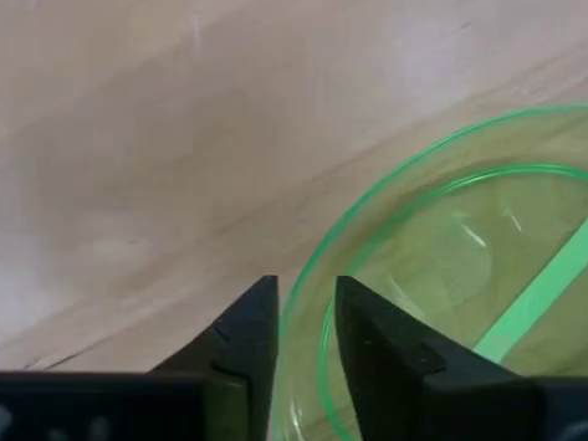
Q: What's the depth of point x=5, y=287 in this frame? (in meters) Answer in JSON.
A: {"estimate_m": 0.103}
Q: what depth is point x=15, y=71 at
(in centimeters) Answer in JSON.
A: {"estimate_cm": 8.9}
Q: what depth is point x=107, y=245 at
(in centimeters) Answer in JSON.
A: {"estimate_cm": 10.4}
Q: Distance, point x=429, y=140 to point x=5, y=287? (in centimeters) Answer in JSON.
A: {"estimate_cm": 12.0}
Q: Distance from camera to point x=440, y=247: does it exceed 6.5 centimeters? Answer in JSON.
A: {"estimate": true}
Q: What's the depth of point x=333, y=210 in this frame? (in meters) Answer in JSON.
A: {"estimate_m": 0.111}
